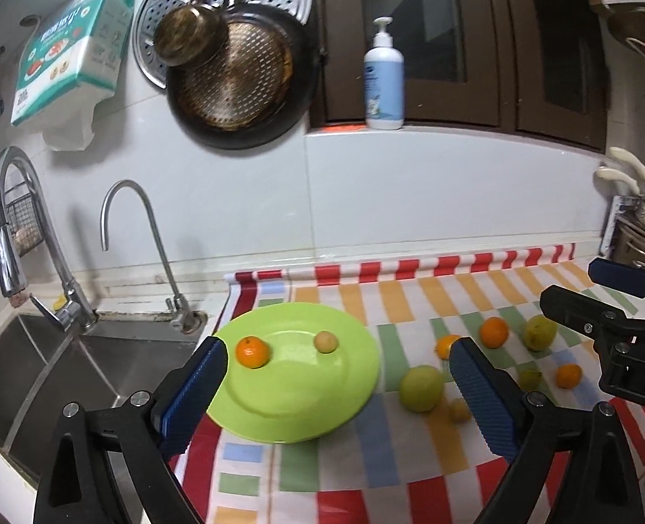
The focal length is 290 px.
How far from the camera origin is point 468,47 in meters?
0.361

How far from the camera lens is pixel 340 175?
16.56 inches

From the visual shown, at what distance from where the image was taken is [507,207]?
1.454 feet

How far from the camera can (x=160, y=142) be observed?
379 mm

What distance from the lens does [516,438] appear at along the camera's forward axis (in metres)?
0.053

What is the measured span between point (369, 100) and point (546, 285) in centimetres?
45.7

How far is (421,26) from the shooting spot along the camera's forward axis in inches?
13.97

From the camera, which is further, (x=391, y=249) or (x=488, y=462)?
(x=391, y=249)

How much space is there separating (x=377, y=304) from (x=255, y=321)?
7.28 inches

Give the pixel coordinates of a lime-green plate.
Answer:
(322,390)

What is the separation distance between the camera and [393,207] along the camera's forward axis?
446 millimetres

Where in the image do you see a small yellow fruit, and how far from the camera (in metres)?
(327,342), 0.335 metres

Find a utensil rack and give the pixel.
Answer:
[642, 223]

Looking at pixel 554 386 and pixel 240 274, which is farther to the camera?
pixel 240 274

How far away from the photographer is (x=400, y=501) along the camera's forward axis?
17.4 centimetres

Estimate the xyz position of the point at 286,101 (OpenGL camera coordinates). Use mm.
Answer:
(-50, 211, -332)

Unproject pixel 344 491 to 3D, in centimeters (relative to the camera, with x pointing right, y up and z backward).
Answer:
(1.6, -20.3, -19.0)

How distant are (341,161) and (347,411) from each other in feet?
1.107

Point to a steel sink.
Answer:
[40,363]

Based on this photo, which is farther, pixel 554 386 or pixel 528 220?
pixel 528 220

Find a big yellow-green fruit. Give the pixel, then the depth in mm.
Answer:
[420,387], 247 mm

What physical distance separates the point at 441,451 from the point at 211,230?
0.457 metres

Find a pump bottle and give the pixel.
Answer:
(383, 79)
